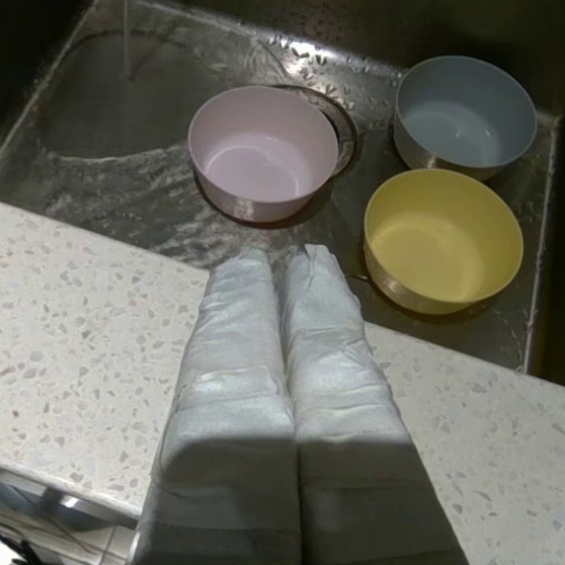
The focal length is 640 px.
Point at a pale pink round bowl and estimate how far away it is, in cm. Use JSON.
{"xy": [263, 144], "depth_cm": 56.5}
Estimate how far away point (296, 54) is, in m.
0.635
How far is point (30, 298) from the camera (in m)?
0.247
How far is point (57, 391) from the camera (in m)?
0.230
